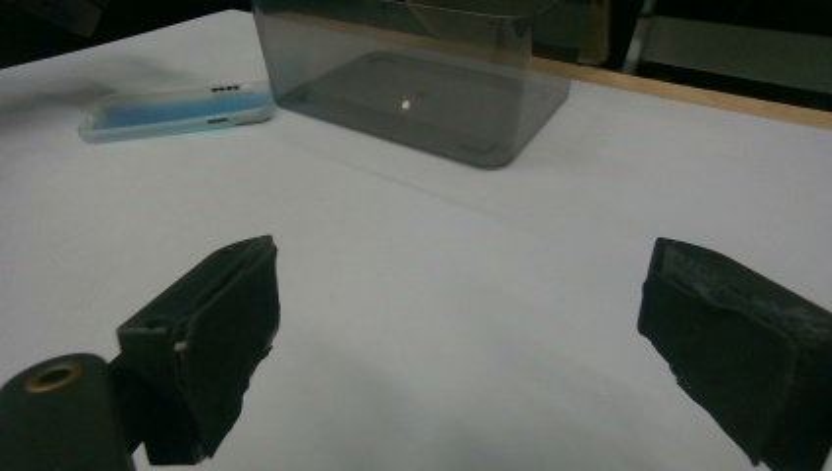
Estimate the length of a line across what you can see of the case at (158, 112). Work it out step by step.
Real size ≈ 15.4 cm
Endpoints: (85, 121), (273, 100)
Size in the image = √((273 − 85)² + (121 − 100)²) = 189 px
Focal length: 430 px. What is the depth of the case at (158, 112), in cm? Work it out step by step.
Depth = focal length × real size ÷ size in the image = 430 × 15.4 ÷ 189 = 35.0 cm
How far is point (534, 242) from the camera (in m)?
0.24
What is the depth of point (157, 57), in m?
0.48
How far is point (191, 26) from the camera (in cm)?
57.0
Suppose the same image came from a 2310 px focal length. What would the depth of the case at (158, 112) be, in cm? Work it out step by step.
Depth = focal length × real size ÷ size in the image = 2310 × 15.4 ÷ 189 = 188.2 cm
